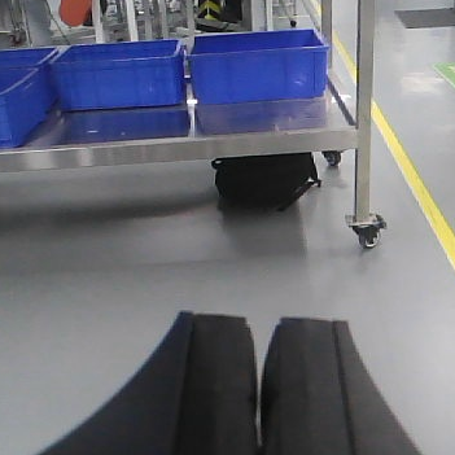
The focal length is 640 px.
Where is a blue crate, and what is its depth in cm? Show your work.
Position in the image: (274, 64)
Edges: (191, 70), (326, 62)
Size in the image = √((326 − 191)² + (70 − 62)²) = 135 px
Real size ≈ 43.2 cm
Distance from the camera = focal length × real size ÷ size in the image = 640 × 43.2 ÷ 135 = 204.8 cm
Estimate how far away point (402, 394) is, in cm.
139.2
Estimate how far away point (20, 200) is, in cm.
239.9
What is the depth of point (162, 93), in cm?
210.3
